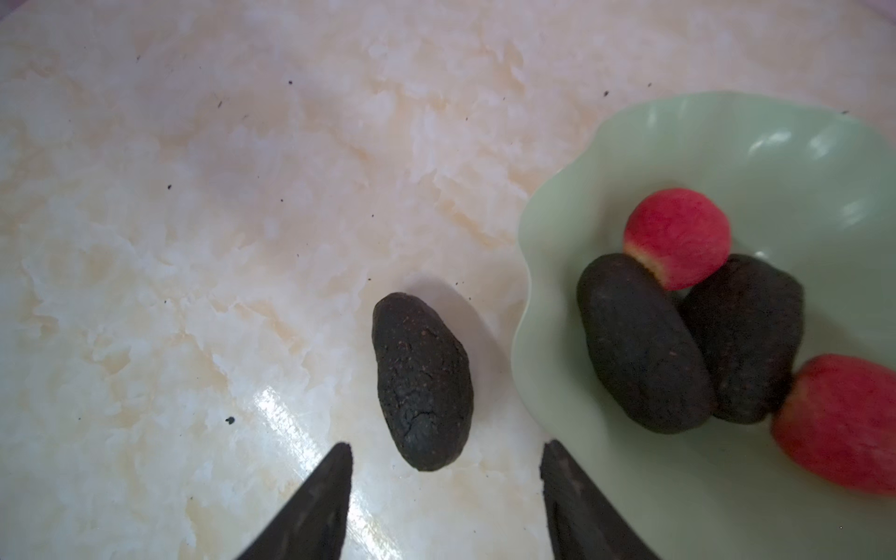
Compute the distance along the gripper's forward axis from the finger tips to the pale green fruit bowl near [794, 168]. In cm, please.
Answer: 11.6
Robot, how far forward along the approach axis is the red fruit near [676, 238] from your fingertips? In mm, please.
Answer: 95
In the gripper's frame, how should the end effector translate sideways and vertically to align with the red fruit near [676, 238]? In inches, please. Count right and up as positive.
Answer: (4.9, 1.2)
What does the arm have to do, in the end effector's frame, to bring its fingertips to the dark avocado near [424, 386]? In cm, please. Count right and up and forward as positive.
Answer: (-0.8, -2.6, 5.5)
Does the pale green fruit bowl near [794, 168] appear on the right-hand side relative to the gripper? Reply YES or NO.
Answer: YES
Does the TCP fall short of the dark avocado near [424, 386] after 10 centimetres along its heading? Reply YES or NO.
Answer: NO
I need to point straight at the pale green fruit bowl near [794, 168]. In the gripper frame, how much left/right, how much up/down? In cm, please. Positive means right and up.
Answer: (19.4, 6.2)
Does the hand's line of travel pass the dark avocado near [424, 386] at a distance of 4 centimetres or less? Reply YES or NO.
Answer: YES
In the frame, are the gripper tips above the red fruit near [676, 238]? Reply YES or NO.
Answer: NO
